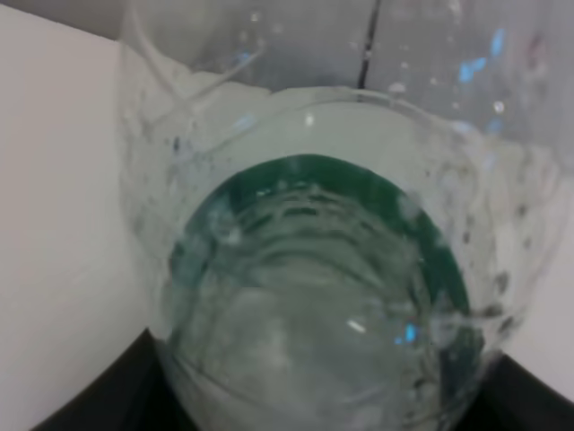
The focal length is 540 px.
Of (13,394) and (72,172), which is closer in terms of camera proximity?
(13,394)

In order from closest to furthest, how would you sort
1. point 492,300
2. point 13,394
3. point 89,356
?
1. point 89,356
2. point 13,394
3. point 492,300

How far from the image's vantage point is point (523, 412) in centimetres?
9.3

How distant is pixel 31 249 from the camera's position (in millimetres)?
180

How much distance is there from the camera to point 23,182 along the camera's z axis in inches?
7.96

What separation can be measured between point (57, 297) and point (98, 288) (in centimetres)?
1.2

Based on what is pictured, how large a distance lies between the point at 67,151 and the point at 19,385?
104 mm

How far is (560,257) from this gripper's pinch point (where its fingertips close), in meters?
0.135

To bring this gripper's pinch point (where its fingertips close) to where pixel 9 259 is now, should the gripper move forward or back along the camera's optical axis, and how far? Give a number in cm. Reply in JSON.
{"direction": "forward", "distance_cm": 5.6}

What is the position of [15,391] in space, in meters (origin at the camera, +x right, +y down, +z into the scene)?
(-0.073, 0.047, 0.147)

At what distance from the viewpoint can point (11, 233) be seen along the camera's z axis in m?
0.184

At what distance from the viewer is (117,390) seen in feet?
0.329

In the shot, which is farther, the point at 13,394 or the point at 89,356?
the point at 13,394

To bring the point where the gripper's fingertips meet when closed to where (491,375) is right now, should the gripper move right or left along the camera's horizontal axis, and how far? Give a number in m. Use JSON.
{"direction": "right", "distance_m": 0.036}

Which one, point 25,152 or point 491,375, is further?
point 25,152

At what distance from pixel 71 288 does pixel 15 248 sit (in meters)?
0.025

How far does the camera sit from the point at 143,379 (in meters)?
0.108

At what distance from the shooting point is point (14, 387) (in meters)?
0.147

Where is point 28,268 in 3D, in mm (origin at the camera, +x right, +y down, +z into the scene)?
(-82, 17, 174)

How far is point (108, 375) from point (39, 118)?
0.558 ft

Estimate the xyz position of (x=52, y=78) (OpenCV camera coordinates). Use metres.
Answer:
(-0.113, -0.065, 0.263)

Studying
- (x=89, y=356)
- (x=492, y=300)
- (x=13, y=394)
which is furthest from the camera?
(x=492, y=300)

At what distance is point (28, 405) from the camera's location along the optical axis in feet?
0.268

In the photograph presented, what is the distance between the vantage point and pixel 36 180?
20.4cm

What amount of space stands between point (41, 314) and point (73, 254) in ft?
0.084

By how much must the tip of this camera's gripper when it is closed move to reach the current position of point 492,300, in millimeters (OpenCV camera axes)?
(68, 0, 71)
